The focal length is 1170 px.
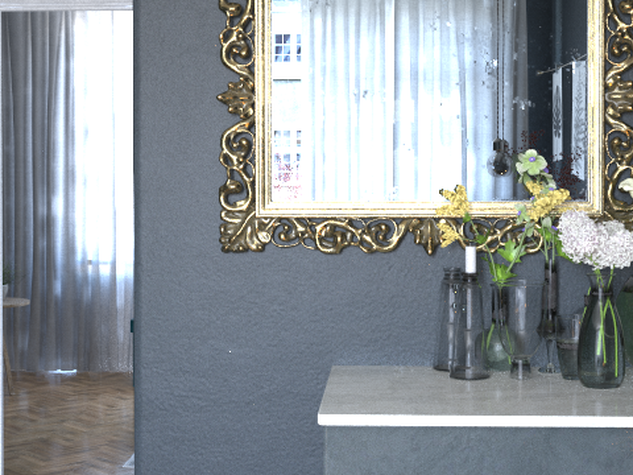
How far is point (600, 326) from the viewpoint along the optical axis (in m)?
2.60

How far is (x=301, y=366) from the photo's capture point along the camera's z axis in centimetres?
297

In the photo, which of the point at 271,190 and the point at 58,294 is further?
the point at 58,294

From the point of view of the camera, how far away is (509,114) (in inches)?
114

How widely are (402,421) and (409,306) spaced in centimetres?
64

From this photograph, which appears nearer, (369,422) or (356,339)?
(369,422)

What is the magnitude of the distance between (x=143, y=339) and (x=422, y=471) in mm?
933

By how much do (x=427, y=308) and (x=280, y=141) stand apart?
1.83 feet

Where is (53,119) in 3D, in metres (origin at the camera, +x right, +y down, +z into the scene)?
(-1.97, -0.88, 8.76)

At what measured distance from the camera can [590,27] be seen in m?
2.85

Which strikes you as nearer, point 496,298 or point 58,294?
point 496,298

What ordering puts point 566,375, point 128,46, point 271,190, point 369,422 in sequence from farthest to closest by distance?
point 128,46, point 271,190, point 566,375, point 369,422

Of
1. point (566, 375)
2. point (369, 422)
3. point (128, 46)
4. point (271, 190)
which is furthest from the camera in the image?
point (128, 46)

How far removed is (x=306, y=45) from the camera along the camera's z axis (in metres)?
2.91

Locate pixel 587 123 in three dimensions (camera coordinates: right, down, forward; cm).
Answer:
(67, -28, 287)

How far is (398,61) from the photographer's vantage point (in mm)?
2894

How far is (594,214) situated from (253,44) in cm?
94

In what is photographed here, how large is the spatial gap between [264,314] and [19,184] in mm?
6187

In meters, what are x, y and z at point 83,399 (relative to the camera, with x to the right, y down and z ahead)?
(-1.52, 1.05, 7.73)

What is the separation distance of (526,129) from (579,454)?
89 cm

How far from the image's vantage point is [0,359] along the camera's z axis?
5145 millimetres

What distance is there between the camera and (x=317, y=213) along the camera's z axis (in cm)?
291

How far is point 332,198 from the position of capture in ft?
9.58
